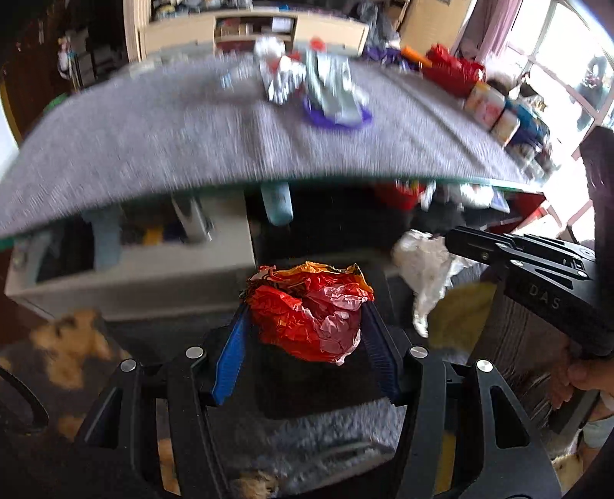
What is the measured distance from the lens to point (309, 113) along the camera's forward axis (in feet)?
0.705

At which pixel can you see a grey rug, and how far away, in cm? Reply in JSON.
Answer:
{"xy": [307, 433], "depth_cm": 36.4}

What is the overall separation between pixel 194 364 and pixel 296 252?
0.895ft

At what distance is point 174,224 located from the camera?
30.1cm

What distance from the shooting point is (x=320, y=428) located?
375 mm

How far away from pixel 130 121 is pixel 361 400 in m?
0.426

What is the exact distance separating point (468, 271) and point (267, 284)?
770 millimetres

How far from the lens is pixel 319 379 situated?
240 mm

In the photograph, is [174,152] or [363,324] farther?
[174,152]

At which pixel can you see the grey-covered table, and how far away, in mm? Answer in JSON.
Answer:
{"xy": [153, 134], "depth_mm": 177}

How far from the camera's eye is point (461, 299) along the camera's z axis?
37.3 cm

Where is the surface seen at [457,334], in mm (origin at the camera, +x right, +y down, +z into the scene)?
(288, 168, 364)

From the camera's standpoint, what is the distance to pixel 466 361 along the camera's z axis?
48.9 centimetres

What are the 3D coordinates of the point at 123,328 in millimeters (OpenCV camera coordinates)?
(-411, 182, 386)

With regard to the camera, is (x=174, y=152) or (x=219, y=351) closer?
(x=219, y=351)

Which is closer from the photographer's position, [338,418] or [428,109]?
[428,109]

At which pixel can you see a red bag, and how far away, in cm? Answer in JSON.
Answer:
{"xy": [453, 71], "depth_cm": 38.8}

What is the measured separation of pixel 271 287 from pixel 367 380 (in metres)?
0.211

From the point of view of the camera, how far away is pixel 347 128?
0.222 meters

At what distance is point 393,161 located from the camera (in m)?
0.205
